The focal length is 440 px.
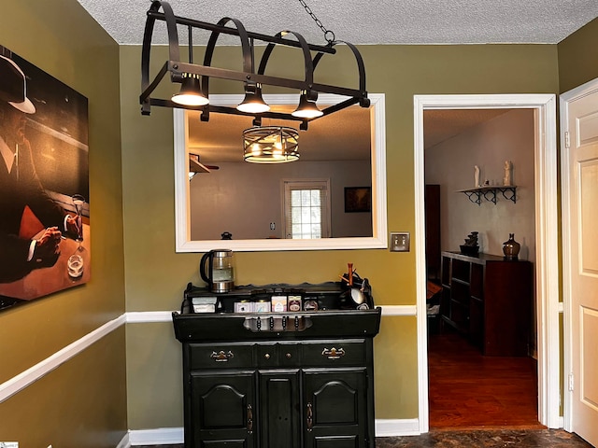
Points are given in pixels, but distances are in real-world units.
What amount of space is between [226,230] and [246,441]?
245 inches

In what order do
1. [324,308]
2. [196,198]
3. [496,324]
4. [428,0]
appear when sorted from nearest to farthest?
[428,0], [324,308], [496,324], [196,198]

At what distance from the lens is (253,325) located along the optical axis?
244 cm

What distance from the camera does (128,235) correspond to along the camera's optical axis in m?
2.73

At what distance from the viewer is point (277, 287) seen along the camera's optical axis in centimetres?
273

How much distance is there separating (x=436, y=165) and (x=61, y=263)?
5744 millimetres

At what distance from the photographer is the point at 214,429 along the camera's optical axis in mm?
2389

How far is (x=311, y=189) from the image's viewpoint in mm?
8445

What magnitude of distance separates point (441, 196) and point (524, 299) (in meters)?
2.41

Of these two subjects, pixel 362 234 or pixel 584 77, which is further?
pixel 362 234

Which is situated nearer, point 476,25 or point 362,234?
point 476,25

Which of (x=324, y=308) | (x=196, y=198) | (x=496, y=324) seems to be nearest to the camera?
(x=324, y=308)

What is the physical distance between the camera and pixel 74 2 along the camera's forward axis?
2100 mm

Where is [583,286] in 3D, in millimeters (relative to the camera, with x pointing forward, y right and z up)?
(2643, 1723, -376)

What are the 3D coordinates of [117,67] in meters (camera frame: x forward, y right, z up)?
(2.67, -1.11, 0.96)

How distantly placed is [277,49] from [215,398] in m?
2.11

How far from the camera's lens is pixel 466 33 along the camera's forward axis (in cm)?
263

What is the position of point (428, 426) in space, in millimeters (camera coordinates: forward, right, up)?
(2850, 845, -1321)

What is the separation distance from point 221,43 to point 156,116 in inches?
23.9

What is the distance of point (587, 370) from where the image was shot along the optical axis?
263 centimetres

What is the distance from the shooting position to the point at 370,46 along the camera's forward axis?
2768mm

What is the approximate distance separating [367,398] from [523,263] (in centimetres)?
260

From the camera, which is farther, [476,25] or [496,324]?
[496,324]
